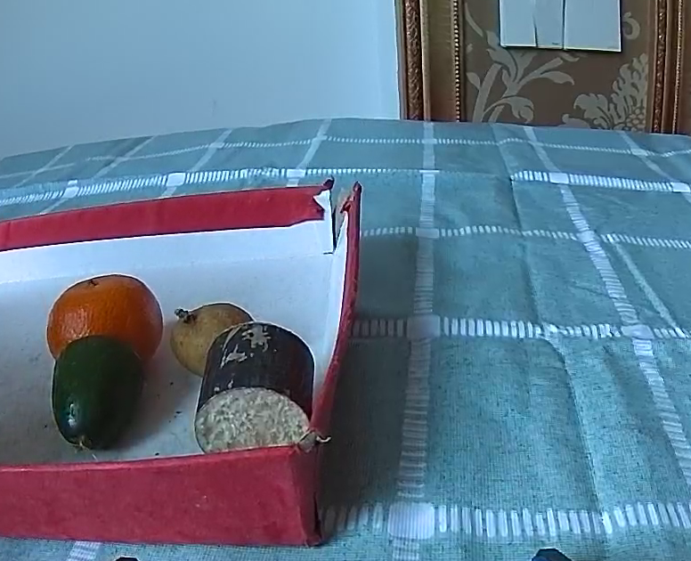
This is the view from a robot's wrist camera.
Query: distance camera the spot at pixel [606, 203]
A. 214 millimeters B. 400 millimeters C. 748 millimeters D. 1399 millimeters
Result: B
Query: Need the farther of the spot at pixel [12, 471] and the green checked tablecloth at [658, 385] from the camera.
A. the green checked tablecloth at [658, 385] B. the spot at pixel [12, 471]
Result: A
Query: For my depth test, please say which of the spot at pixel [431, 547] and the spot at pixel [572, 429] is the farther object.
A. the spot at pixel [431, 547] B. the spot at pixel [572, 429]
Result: B
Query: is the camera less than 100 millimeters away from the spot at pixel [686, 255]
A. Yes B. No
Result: B
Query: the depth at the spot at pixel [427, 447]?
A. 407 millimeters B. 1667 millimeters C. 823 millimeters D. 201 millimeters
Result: D
